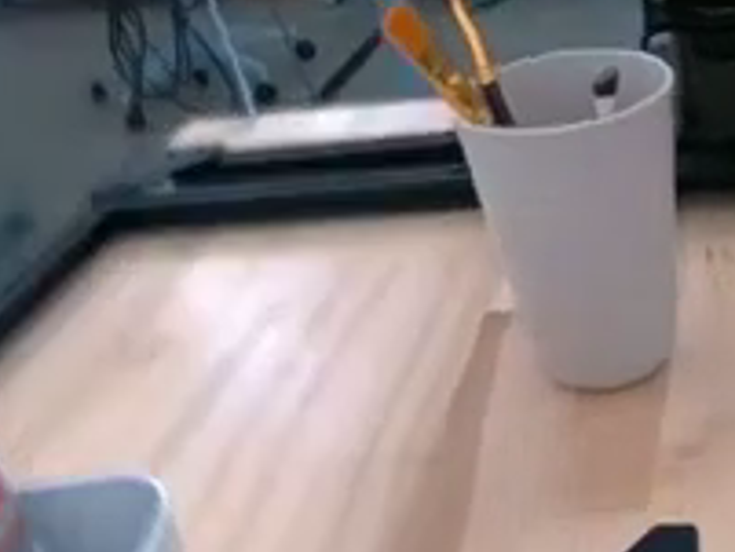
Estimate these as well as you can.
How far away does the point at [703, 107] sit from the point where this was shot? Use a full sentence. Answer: The point at [703, 107] sits 0.61 metres from the camera.
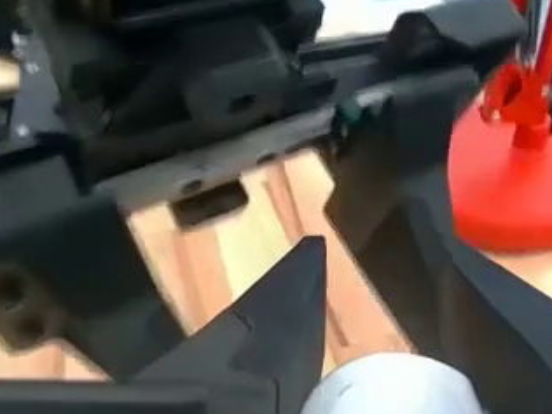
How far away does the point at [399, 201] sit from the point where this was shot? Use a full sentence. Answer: The point at [399, 201] sits 0.14 metres from the camera.
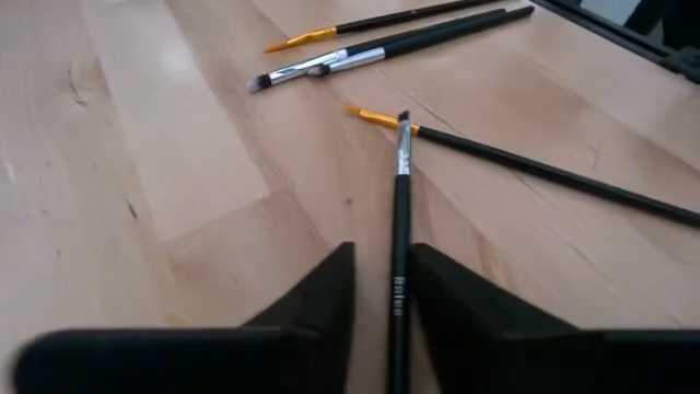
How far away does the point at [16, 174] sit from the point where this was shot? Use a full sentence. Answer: The point at [16, 174] sits 0.11 metres from the camera.
